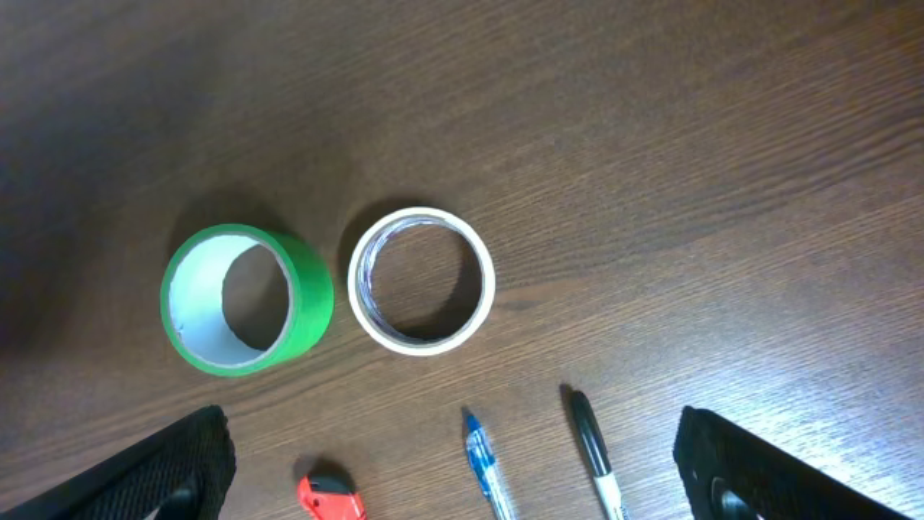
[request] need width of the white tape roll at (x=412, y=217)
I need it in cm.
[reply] It's about 9.0 cm across.
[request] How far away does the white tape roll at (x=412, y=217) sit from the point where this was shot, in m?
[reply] It's roughly 0.293 m from the lens.
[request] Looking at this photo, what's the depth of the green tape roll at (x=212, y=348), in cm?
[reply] About 29.1 cm.
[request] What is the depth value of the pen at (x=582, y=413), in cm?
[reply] Close to 28.9 cm.
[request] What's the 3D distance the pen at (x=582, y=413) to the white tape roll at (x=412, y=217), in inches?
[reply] About 6.3 in, straight-line.
